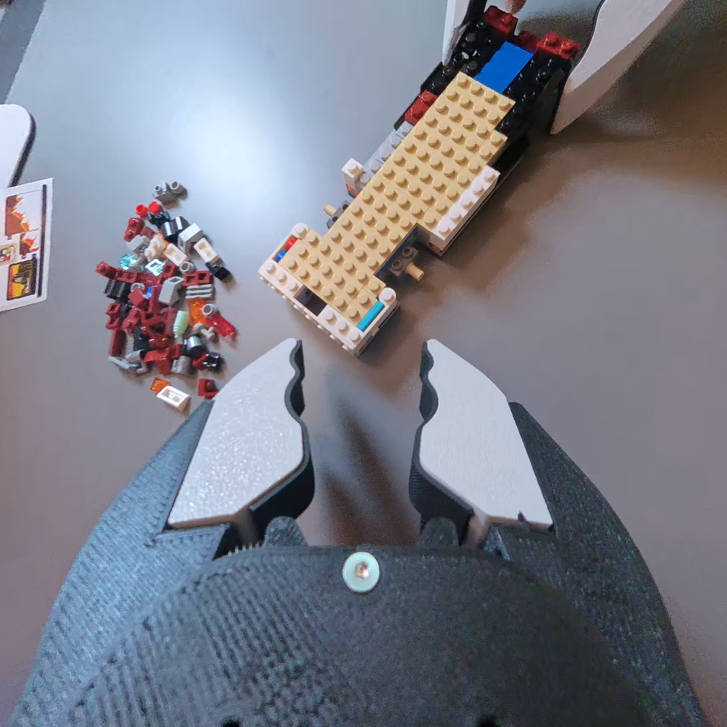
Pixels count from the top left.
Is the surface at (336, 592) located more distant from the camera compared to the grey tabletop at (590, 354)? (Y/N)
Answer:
N
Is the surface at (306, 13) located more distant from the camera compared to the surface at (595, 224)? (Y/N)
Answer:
Y
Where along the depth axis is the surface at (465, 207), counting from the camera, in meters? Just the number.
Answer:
0.140
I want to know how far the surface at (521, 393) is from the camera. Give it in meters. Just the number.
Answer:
0.142
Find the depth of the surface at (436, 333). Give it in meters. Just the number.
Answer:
0.155
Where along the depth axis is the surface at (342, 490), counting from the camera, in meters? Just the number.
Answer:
0.150
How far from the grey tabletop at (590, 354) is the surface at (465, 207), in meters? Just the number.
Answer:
0.088
